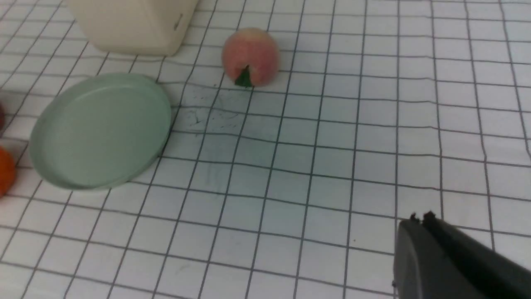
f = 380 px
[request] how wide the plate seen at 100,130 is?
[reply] 19.0 centimetres.
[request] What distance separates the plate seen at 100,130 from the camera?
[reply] 51.4 centimetres.
